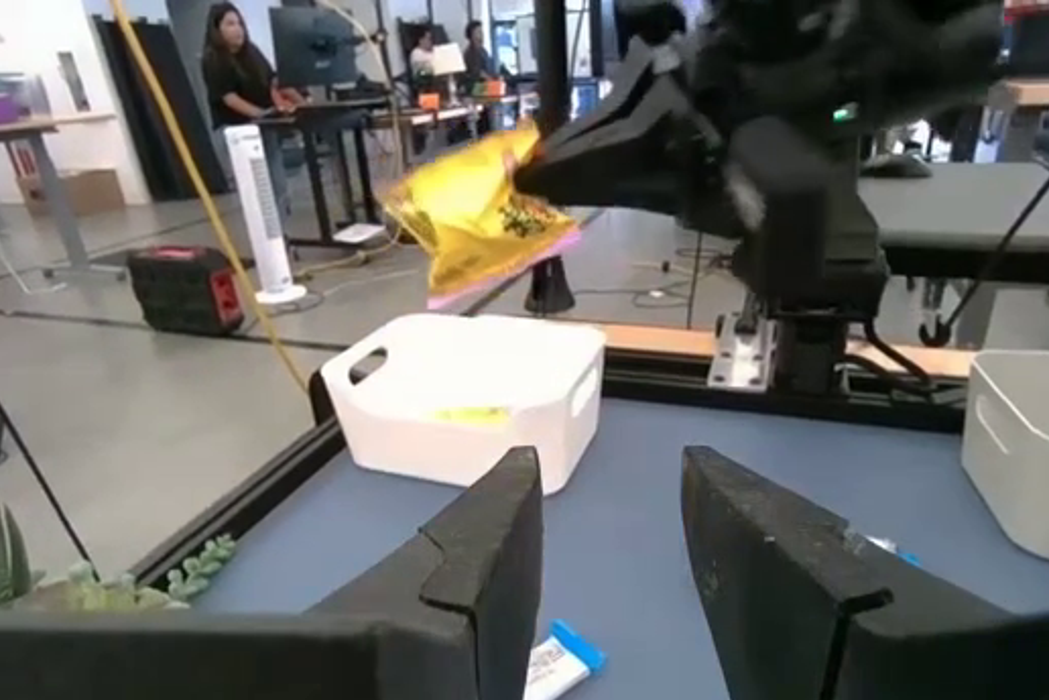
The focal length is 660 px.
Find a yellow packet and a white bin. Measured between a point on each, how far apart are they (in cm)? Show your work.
Yellow packet: pixel (488, 230), depth: about 28.1 cm
White bin: pixel (482, 387), depth: about 56.6 cm
Difference in the image plane: about 8.0 cm
Depth difference = 56.6 - 28.1 = 28.5 cm
Total distance = sqrt(difference in the image plane^2 + depth difference^2) = sqrt(8.0^2 + 28.5^2) = 29.6 cm
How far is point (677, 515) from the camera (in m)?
0.440
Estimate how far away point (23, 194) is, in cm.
506.5
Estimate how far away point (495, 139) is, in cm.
28.7
